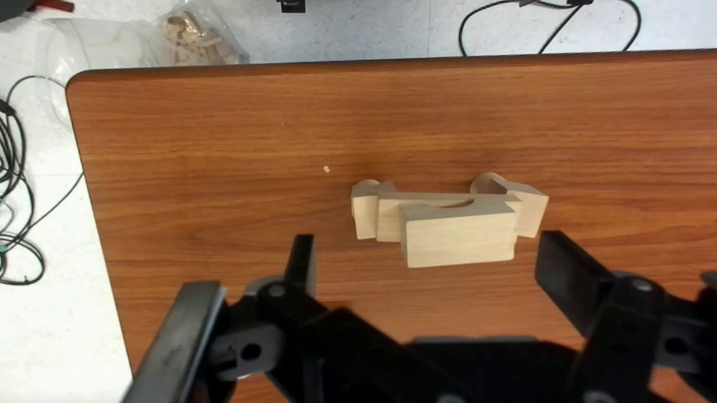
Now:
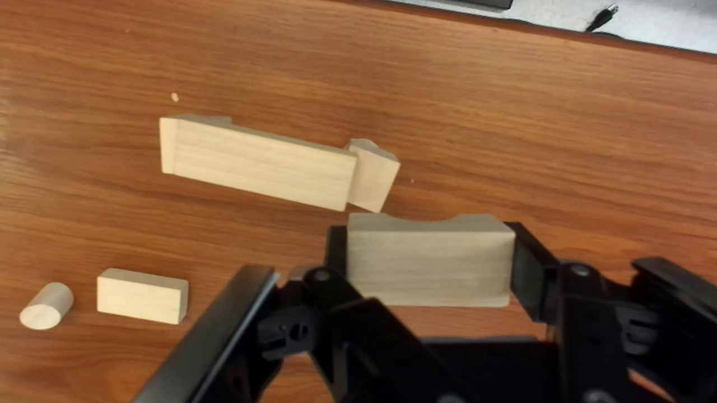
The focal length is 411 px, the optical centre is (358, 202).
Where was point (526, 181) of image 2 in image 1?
[626, 180]
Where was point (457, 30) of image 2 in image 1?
[557, 72]
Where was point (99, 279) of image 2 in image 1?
hidden
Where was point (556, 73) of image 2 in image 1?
[643, 89]
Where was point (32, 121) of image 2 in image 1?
[209, 210]
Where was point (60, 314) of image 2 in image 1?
hidden
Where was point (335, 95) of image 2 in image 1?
[460, 142]
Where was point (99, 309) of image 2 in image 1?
hidden
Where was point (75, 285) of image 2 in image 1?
hidden
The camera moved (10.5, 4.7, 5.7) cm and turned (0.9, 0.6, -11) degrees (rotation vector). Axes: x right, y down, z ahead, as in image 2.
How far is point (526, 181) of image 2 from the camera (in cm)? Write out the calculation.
Same point in image 1: (626, 180)
Lens distortion: small
Corrected for the turn = (626, 180) rotated by (-0.9, -0.6, 11) degrees = (619, 237)
Disparity in x = 619 − 526 = 93 px
Pixels from centre = 619 − 358 = 261 px
Depth = (focal length × move right − pixels from centre × move ahead) / disparity = (411 × 10.5 − 261 × 5.7) / 93 = (4315.5 − 1487.7) / 93 = 2827.8 / 93 = 30.4 cm
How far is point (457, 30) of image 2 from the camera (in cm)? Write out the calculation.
Same point in image 1: (557, 72)
Lens distortion: small
Corrected for the turn = (557, 72) rotated by (-0.9, -0.6, 11) degrees = (571, 119)
Disparity in x = 571 − 457 = 114 px
Pixels from centre = 571 − 358 = 213 px
Depth = (focal length × move right − pixels from centre × move ahead) / disparity = (411 × 10.5 − 213 × 5.7) / 114 = (4315.5 − 1214.1) / 114 = 3101.4 / 114 = 27.2 cm
